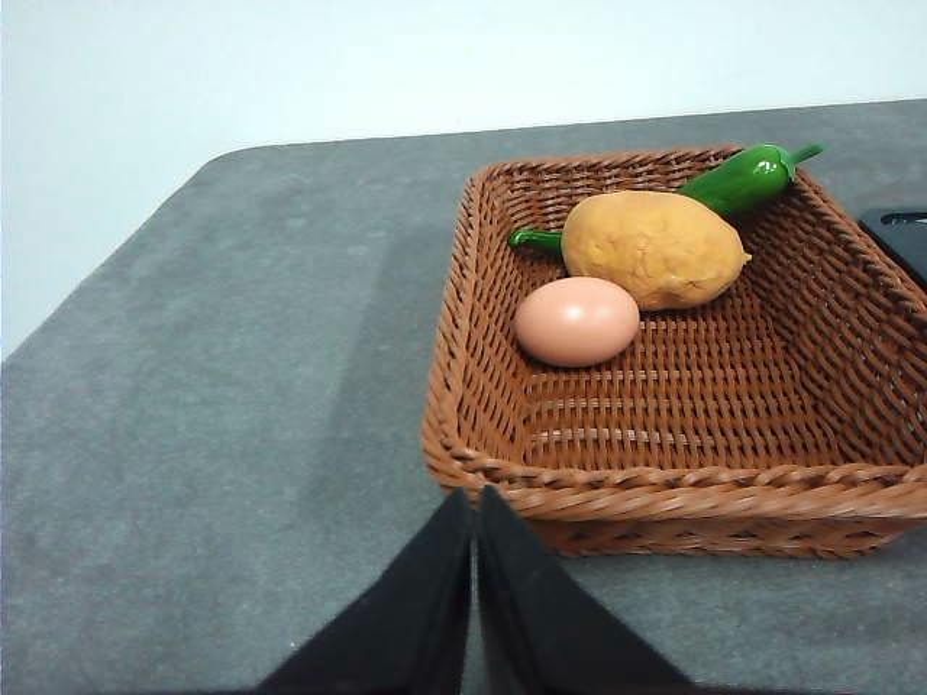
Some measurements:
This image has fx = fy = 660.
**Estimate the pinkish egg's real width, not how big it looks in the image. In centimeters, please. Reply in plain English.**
Best guess: 5.9cm.

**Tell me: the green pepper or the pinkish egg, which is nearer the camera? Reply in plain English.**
The closer one is the pinkish egg.

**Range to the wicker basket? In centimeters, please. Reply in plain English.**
Roughly 27.1cm.

